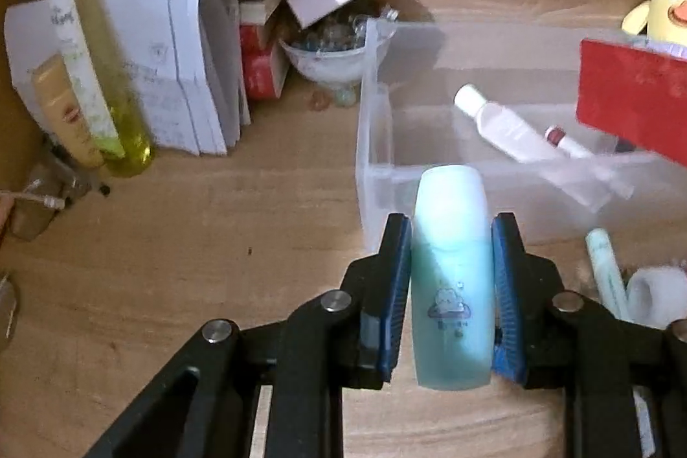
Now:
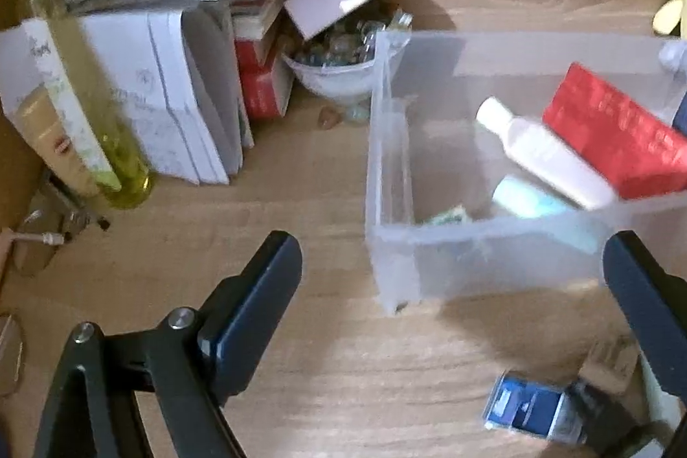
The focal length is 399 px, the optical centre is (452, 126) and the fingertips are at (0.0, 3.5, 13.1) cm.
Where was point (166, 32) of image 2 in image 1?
[184, 9]
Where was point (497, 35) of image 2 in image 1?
[476, 29]
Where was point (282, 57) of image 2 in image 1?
[280, 43]
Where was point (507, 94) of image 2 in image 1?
[482, 83]
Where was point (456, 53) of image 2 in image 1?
[438, 45]
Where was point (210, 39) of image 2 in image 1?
[220, 20]
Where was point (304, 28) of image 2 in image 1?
[302, 17]
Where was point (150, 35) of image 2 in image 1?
[168, 11]
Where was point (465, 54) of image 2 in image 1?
[446, 47]
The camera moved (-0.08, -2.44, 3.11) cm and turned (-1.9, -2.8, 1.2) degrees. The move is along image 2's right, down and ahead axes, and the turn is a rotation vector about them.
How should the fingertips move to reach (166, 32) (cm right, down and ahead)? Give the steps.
In image 1: (184, 9)
Lens distortion: noticeable, but triangulation still works here
Corrected for the turn = (184, 9) rotated by (1.9, 2.8, -1.2) degrees = (207, 4)
Parallax in x = 207 − 166 = 41 px
Pixels from centre = 207 − 452 = -245 px
Depth = (focal length × move right − pixels from centre × move ahead) ÷ parallax = (399 × (-0.08) − (-245) × 3.11) ÷ 41 = (-31.92 − (-761.95)) ÷ 41 = 730.03 ÷ 41 = 17.8 cm
Right of the camera ≈ -16.2 cm
Down from the camera ≈ -5.3 cm
Offset = (right, down, depth) − fingertips = (-16.2, -5.3, 17.8) − (0.0, 3.5, 13.1) = (-16.2, -8.8, 4.7) cm
Would the fingertips close on that exact spot? no
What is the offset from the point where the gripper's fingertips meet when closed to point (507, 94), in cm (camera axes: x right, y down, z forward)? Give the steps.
In image 1: (482, 83)
Lens distortion: small
Corrected for the turn = (482, 83) rotated by (1.9, 2.8, -1.2) degrees = (501, 68)
Parallax in y = 68 − 94 = -26 px
Pixels from centre = 68 − 126 = -58 px
Depth = (focal length × move down − pixels from centre × move ahead) ÷ parallax = (399 × (-2.44) − (-58) × 3.11) ÷ (-26) = (-973.56 − (-180.38)) ÷ (-26) = -793.18 ÷ (-26) = 30.5 cm
Right of the camera = (x − centre x) × depth ÷ focal length = (507 − 452) × 30.5 ÷ 399 = 4.2 cm
Down from the camera = (y − centre y) × depth ÷ focal length = (94 − 126) × 30.5 ÷ 399 = -2.4 cm
Offset = (right, down, depth) − fingertips = (4.2, -2.4, 30.5) − (0.0, 3.5, 13.1) = (4.2, -5.9, 17.4) cm
Would the fingertips close on that exact spot? no
